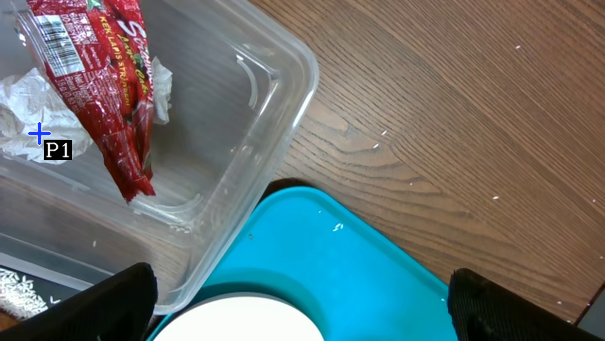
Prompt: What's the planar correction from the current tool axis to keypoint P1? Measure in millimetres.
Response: 177mm left, then 6mm up.

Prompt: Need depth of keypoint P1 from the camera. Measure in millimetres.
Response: Roughly 204mm.

